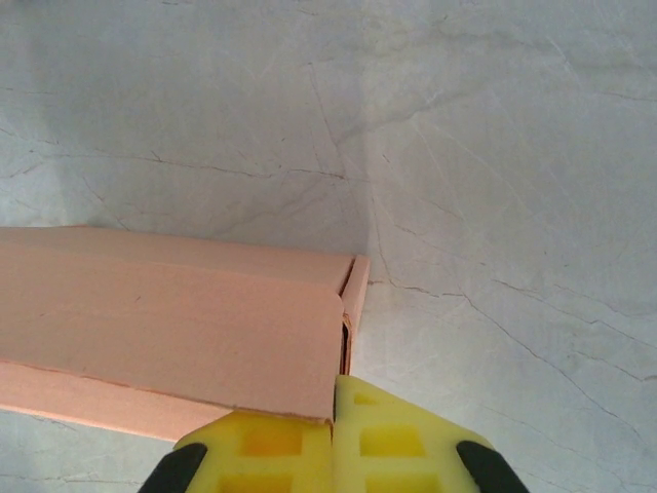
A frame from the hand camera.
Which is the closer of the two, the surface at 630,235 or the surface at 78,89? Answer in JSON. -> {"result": "surface at 630,235"}
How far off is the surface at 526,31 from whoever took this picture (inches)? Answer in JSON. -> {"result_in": 7.3}
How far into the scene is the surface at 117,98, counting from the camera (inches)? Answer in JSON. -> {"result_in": 8.4}
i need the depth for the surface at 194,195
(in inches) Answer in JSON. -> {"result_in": 8.3}
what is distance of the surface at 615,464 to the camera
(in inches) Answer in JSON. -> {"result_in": 7.5}
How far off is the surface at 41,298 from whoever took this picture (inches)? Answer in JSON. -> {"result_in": 3.6}
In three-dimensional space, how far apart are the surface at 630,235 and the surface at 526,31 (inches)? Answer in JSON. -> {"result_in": 4.2}
